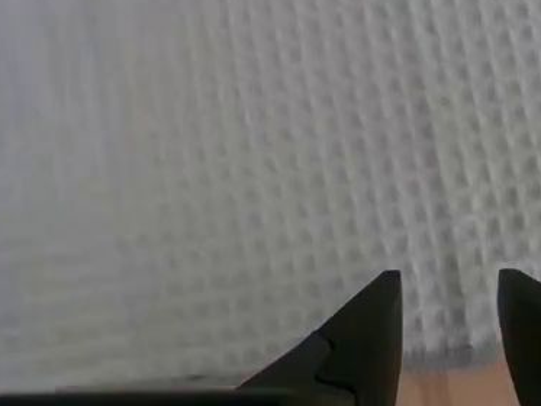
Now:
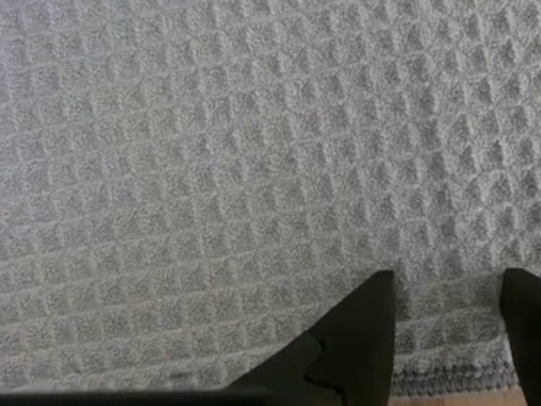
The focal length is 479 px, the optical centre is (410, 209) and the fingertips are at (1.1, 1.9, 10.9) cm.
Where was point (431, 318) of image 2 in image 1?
[435, 305]
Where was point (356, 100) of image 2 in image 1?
[372, 131]
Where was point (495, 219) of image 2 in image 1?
[485, 225]
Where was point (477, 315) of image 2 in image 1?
[474, 303]
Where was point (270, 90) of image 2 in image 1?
[302, 123]
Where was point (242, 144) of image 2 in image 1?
[280, 167]
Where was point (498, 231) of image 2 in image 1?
[487, 235]
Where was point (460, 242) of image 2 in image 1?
[457, 244]
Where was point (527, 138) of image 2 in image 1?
[509, 160]
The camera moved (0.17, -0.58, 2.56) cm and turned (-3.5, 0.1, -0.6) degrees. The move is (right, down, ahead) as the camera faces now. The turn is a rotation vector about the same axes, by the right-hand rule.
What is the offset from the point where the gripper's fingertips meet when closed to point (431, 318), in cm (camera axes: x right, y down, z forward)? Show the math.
Same point in image 1: (435, 305)
Lens distortion: small
Corrected for the turn = (435, 305) rotated by (3.5, -0.1, 0.6) degrees = (433, 275)
Parallax in y = 275 - 318 = -43 px
Pixels from centre = 275 - 209 = 66 px
Depth = (focal length * move down - pixels from centre * move ahead) / parallax = (479 * (-0.58) - 66 * 2.56) / (-43) = (-277.82 - 168.96) / (-43) = -446.78 / (-43) = 10.4 cm
Right of the camera = (x - centre x) * depth / focal length = (431 - 410) * 10.4 / 479 = 0.5 cm
Down from the camera = (y - centre y) * depth / focal length = (318 - 209) * 10.4 / 479 = 2.4 cm
Offset = (right, down, depth) - fingertips = (0.5, 2.4, 10.4) - (1.1, 1.9, 10.9) = (-0.6, 0.5, -0.5) cm
Between the fingers? yes
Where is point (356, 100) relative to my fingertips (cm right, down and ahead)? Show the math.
Same point in image 1: (372, 131)
Lens distortion: small
Corrected for the turn = (372, 131) rotated by (3.5, -0.1, 0.6) degrees = (372, 100)
Parallax in x = 372 - 356 = 16 px
Pixels from centre = 372 - 410 = -38 px
Depth = (focal length * move right - pixels from centre * move ahead) / parallax = (479 * 0.17 - (-38) * 2.56) / 16 = (81.43 - (-97.28)) / 16 = 178.71 / 16 = 11.2 cm
Right of the camera = (x - centre x) * depth / focal length = (356 - 410) * 11.2 / 479 = -1.3 cm
Down from the camera = (y - centre y) * depth / focal length = (100 - 209) * 11.2 / 479 = -2.5 cm
Offset = (right, down, depth) - fingertips = (-1.3, -2.5, 11.2) - (1.1, 1.9, 10.9) = (-2.4, -4.4, 0.3) cm
Between the fingers? no
